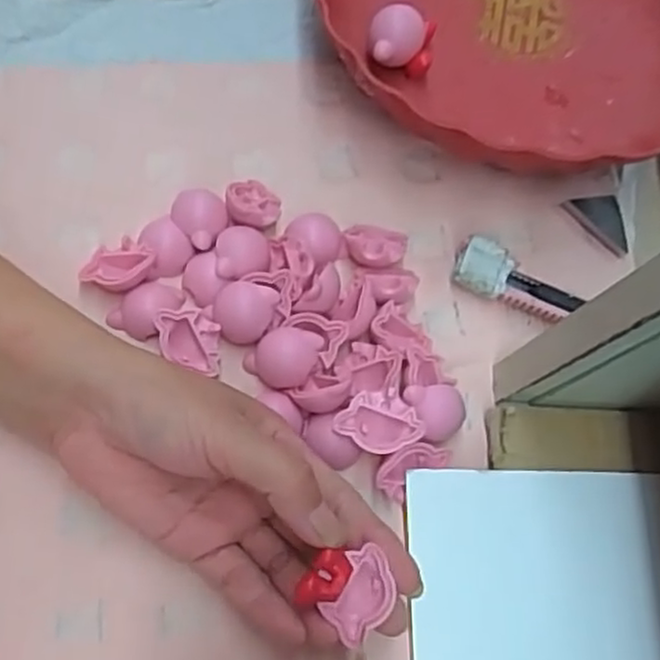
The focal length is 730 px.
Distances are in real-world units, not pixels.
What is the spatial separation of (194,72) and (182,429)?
22.8cm

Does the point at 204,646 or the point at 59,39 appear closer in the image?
the point at 204,646

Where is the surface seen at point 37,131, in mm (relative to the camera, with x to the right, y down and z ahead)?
(-152, -102, 368)

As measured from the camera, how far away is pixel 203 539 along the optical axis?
289mm

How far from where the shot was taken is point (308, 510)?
26.3 centimetres

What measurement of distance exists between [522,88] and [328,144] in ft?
0.365

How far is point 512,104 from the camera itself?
42.0 centimetres

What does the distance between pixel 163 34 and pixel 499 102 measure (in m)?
0.185

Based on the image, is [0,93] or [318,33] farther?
[318,33]

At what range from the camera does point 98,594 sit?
29.6 centimetres

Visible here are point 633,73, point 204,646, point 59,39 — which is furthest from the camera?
point 633,73

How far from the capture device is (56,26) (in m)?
0.387

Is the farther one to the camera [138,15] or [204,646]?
[138,15]

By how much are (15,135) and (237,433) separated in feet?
0.703

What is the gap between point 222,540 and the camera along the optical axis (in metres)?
0.289

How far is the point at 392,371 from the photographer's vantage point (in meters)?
0.343

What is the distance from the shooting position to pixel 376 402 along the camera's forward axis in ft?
1.094

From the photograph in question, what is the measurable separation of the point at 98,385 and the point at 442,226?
0.210m

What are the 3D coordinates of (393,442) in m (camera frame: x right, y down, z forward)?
(0.027, 0.051, 0.328)

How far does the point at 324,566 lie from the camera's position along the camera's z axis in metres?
0.269

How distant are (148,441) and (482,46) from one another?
29.9 centimetres

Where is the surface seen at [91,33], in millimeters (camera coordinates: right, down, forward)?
(-130, -160, 393)

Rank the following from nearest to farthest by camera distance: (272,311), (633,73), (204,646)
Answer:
(204,646)
(272,311)
(633,73)
